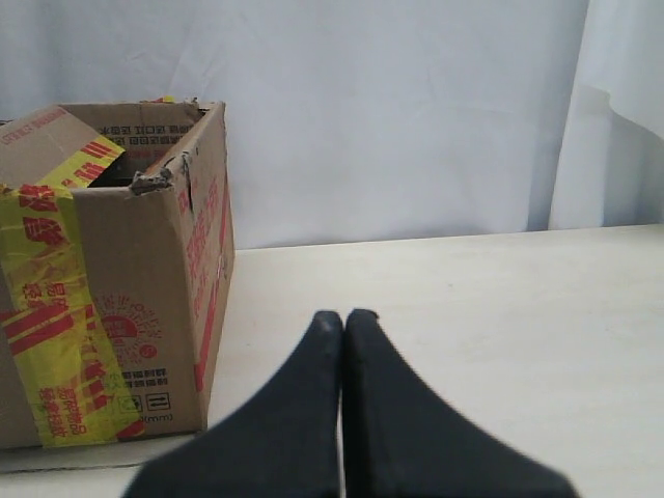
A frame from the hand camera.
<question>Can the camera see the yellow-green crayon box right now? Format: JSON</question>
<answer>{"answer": false}</answer>
